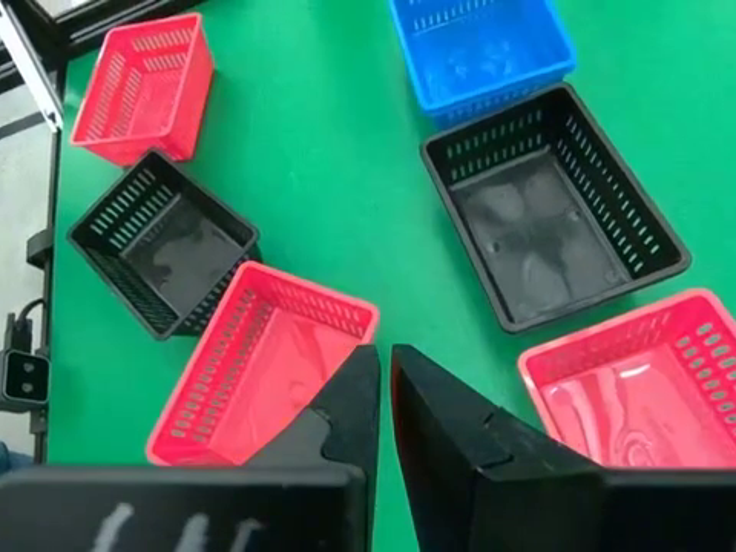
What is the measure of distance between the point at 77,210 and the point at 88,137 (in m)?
0.08

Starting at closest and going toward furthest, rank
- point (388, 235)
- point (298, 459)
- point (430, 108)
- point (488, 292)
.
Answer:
1. point (298, 459)
2. point (488, 292)
3. point (430, 108)
4. point (388, 235)

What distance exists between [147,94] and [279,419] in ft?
1.30

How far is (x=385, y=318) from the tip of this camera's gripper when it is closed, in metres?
0.28

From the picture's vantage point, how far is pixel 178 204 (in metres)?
0.47

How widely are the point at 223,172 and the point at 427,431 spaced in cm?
44.6

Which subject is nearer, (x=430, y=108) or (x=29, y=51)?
(x=430, y=108)

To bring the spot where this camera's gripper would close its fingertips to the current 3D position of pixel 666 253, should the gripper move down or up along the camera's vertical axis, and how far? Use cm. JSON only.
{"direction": "up", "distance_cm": 3.2}

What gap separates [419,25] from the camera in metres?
0.47

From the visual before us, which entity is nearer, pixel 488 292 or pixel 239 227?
pixel 488 292

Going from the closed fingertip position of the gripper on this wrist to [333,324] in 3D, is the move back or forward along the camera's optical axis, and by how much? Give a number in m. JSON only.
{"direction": "forward", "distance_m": 0.268}

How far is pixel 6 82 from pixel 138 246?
1.241 ft

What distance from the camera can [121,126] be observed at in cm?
51.2

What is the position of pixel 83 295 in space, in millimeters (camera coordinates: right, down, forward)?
(-272, 18, 456)

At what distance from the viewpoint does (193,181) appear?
403 millimetres

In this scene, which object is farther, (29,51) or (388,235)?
(29,51)

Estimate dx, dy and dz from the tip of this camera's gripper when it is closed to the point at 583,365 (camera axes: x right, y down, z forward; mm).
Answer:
(134, 38, 217)

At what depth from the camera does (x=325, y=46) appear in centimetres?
51.3

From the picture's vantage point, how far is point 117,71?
0.51 meters

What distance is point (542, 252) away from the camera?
14.62 inches

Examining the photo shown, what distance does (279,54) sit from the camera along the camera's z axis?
52.4cm

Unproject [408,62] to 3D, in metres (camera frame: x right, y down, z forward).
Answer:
(0.032, -0.171, 0.401)

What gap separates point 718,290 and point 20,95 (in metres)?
2.63

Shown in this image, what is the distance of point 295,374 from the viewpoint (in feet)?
1.25

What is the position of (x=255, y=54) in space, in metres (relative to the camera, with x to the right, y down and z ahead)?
(-0.123, -0.241, 0.533)

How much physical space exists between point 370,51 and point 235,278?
0.28m

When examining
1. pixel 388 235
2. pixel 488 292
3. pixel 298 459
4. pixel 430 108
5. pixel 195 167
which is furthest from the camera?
pixel 195 167
